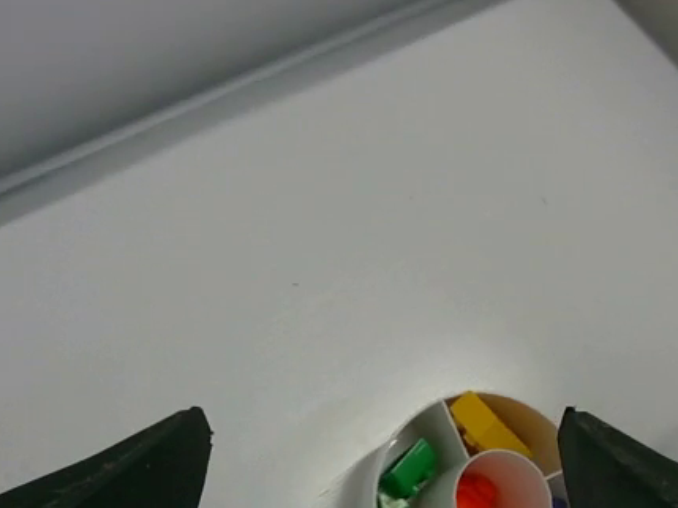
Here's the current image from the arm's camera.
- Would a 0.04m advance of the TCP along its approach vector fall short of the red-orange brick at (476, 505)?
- yes
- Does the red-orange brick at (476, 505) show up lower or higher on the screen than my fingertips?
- lower
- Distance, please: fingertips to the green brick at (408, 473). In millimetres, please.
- 265mm
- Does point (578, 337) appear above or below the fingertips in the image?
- above
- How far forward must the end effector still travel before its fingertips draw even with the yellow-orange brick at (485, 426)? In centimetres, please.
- 12.9cm
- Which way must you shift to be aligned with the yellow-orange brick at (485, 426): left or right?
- right
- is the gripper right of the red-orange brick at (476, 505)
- no
